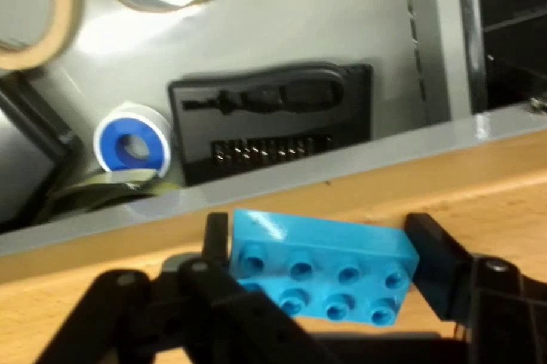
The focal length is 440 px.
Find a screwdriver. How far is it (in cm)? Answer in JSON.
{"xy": [269, 98], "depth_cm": 28.3}
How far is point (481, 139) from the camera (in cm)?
19.4
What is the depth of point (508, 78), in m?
0.238
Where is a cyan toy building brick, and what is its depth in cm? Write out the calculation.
Location: (325, 262)
Edge pixels: (316, 318), (328, 220)
Size in the image = √((328 − 316)² + (318 − 220)²) = 99 px
Real size ≈ 3.6 cm
Distance from the camera = focal length × real size / size in the image = 440 × 3.6 / 99 = 16.0 cm
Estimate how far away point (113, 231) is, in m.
0.229
